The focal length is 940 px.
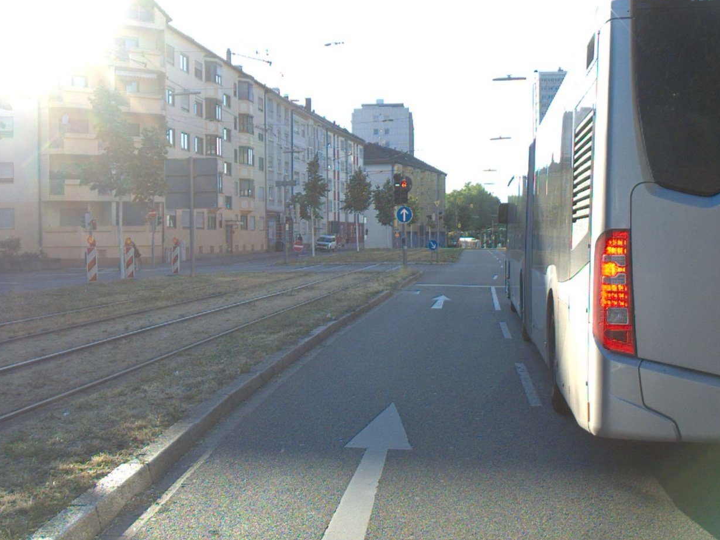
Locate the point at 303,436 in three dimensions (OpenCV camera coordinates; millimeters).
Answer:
(-439, 1233, 7377)

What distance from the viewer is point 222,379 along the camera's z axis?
9.33m

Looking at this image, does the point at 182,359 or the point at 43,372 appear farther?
the point at 182,359

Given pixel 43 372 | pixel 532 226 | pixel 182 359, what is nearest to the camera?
pixel 43 372

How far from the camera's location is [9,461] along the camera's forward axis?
6.29 meters

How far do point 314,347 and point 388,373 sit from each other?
7.94 feet

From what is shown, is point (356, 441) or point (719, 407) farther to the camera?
point (356, 441)

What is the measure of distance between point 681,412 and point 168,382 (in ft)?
18.4

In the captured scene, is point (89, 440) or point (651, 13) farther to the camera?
point (89, 440)

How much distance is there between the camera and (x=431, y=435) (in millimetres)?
7497

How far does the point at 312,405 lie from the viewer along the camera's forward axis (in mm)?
8792

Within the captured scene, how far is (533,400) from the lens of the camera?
8.98 meters

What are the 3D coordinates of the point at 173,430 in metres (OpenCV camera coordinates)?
(-1.35, 1.11, 6.87)

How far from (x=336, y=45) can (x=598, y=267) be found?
1748 cm

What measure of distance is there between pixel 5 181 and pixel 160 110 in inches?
420

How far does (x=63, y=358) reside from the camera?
39.5 ft

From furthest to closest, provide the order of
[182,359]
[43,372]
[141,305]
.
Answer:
[141,305] > [182,359] > [43,372]

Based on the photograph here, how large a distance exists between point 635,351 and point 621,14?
1788 millimetres

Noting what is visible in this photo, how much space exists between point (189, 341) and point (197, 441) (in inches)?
277

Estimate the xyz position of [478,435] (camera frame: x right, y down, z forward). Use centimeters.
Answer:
(94, 124, 749)

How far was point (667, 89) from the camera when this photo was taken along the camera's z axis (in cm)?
522

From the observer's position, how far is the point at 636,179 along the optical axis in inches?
206

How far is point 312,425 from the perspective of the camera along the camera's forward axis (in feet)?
25.6
